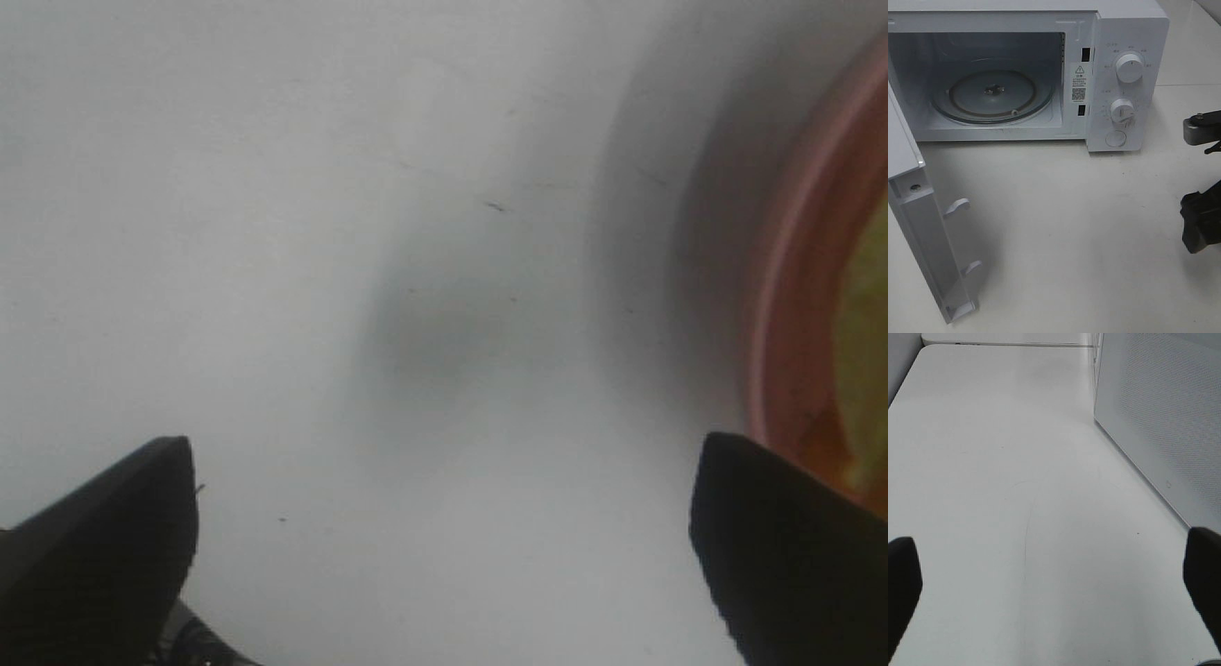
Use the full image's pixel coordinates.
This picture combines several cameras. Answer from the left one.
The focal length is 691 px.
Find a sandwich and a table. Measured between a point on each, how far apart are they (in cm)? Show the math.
Sandwich: pixel (864, 325), depth ≈ 17.6 cm
Table: pixel (276, 208), depth ≈ 19.5 cm
Difference in the image plane ≈ 15.6 cm
Depth difference = 19.5 − 17.6 = 1.9 cm
Distance = √(difference in the image plane² + depth difference²) = √(15.6² + 1.9²) = 15.7 cm
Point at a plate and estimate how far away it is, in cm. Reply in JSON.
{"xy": [777, 320], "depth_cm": 18.5}
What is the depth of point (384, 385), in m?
0.205
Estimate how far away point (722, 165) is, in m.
0.189
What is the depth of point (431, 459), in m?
0.209
